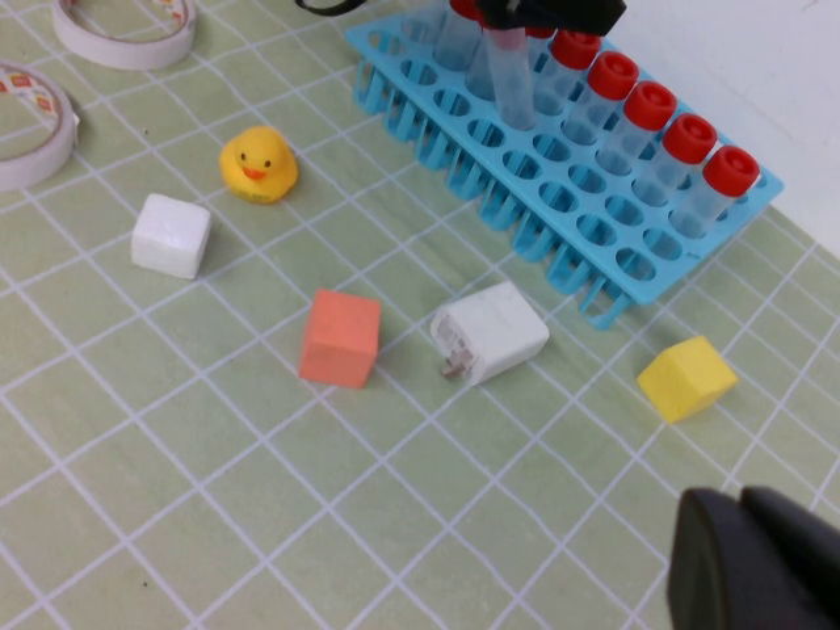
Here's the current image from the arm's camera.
Operator: What's the minimum gripper opening that fits around the yellow cube @ (685, 378), in millimetres?
Robot: 51
Operator: Does the white plug @ (492, 332) have a width larger than 80 mm? True or false?
Robot: false
Operator: Based on this photo, what's the distance between the tape roll @ (29, 99) and the white plug @ (492, 332), in millimetres?
Robot: 327
